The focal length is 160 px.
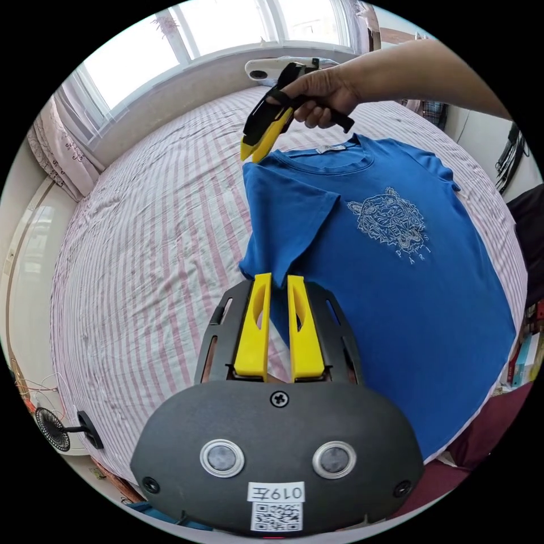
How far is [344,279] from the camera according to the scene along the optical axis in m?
0.212

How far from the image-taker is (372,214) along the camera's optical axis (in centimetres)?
23.9

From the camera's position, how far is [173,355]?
227 mm

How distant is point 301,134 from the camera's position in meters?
0.351

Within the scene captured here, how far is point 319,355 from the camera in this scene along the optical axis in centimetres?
6.8

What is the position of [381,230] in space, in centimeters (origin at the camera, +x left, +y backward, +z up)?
(-17.9, -22.5, 7.5)

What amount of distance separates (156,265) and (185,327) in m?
0.159

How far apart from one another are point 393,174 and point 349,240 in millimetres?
242

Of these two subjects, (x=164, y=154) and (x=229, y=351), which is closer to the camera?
(x=229, y=351)

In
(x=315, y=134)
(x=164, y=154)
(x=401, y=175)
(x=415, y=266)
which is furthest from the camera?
(x=164, y=154)

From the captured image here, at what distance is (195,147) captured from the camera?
42.7cm

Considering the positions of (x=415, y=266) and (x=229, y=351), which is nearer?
(x=229, y=351)

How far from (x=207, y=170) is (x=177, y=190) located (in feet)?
0.330

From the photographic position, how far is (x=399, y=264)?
0.665 feet

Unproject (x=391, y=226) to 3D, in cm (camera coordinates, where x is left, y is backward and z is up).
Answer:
(-20.2, -22.5, 8.5)

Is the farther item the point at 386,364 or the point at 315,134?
the point at 315,134

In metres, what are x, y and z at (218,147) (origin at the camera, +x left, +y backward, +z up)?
(0.180, -0.394, 0.409)

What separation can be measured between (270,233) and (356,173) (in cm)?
23.4

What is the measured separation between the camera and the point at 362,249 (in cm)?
22.1

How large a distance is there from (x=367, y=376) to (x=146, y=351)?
1.263 feet

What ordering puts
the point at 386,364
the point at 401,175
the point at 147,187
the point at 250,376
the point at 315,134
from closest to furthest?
the point at 250,376, the point at 386,364, the point at 401,175, the point at 315,134, the point at 147,187

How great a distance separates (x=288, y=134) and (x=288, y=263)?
0.412 metres

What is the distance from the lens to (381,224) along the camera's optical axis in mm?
229
